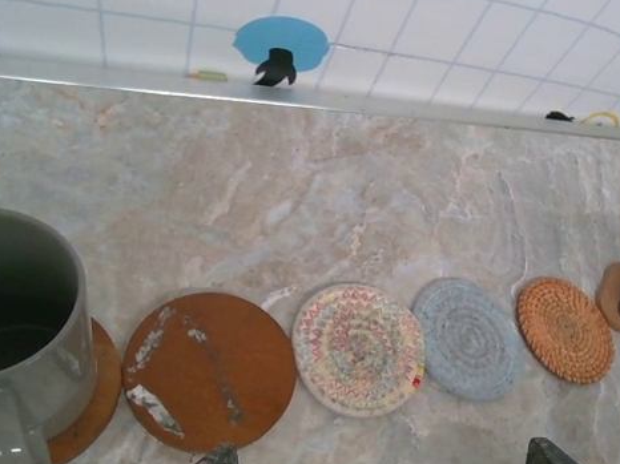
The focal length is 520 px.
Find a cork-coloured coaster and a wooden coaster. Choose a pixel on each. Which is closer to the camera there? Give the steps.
Cork-coloured coaster: at (564, 327), depth: about 48.6 cm
Wooden coaster: at (209, 374), depth: about 33.7 cm
Compare the depths: 33.7 < 48.6
Closer: wooden coaster
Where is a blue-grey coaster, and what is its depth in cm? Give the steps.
Location: (475, 359)
Opposite edges: (456, 278), (483, 400)
Span in the image = sqrt((483 - 456)^2 + (400 - 278)^2) = 125 px
True span: about 10.9 cm
Distance = focal length * true span / span in the image = 520 * 10.9 / 125 = 45.3 cm
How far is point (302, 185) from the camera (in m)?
0.457
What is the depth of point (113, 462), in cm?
30.4
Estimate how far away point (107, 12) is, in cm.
42.3
